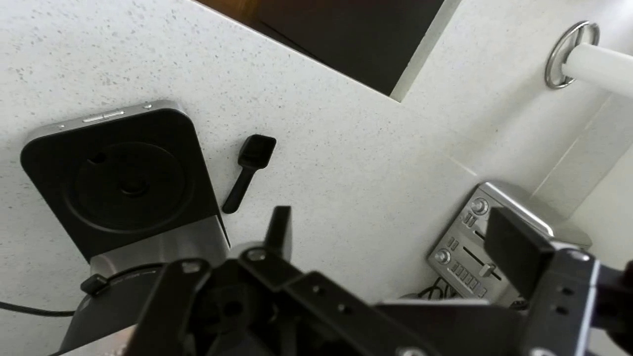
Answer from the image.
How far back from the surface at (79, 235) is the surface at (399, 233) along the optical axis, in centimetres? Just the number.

37

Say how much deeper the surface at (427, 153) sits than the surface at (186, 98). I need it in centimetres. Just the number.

25

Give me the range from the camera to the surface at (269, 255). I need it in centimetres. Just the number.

12

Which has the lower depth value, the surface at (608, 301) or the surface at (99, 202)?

surface at (608, 301)

